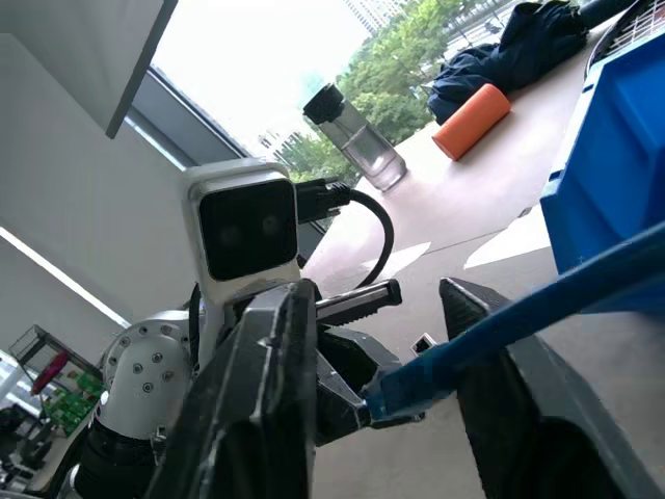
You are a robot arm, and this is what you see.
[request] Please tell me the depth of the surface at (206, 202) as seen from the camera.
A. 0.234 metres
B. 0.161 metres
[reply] B
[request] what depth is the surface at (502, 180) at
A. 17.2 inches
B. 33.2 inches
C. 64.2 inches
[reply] A
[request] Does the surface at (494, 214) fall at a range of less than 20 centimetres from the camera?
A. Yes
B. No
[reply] B
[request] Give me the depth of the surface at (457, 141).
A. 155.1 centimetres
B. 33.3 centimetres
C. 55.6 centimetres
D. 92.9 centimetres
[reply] C
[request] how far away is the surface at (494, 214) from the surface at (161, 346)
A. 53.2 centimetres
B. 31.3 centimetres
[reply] B
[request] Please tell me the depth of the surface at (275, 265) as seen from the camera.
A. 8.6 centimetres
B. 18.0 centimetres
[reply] B
